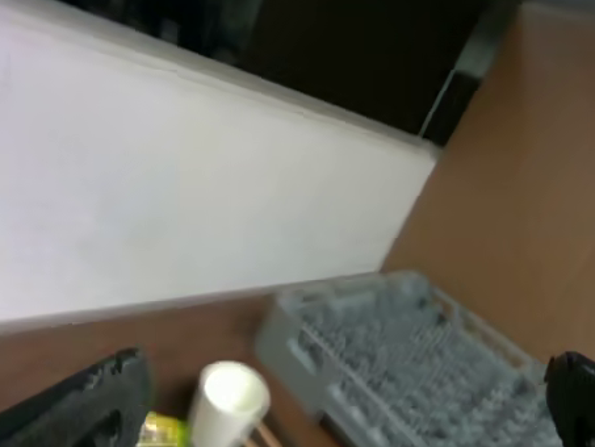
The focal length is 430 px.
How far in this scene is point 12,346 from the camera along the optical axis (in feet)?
1.820

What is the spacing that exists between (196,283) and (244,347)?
0.136 meters

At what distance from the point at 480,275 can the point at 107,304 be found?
77.7 centimetres

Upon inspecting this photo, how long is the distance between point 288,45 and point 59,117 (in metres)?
0.334

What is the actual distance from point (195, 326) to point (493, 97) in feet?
2.670

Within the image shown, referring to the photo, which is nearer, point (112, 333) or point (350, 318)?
point (112, 333)

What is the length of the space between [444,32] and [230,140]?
55.5 centimetres

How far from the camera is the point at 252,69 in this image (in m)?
0.638

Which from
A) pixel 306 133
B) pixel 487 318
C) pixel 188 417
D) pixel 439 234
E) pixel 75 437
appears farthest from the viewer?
pixel 439 234

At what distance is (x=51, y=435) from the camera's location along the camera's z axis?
0.074 metres

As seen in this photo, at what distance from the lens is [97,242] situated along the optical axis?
58.6 cm

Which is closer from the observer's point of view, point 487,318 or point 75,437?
point 75,437

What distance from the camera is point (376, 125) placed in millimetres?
865

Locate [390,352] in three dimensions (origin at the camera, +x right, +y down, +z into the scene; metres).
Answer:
(0.162, 0.224, 0.724)

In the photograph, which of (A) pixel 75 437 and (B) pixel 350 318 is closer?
(A) pixel 75 437

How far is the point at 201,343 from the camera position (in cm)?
67.9

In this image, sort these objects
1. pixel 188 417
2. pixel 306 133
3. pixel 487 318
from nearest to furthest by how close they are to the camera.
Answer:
pixel 188 417 → pixel 306 133 → pixel 487 318

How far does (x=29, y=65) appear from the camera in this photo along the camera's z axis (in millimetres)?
440

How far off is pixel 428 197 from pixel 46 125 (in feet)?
2.776

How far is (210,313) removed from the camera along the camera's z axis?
2.475ft

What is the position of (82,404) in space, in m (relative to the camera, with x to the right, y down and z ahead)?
(-0.038, 0.032, 0.080)

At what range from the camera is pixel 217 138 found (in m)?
0.620

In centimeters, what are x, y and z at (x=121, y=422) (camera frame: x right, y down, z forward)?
(-3.6, 4.1, 9.2)
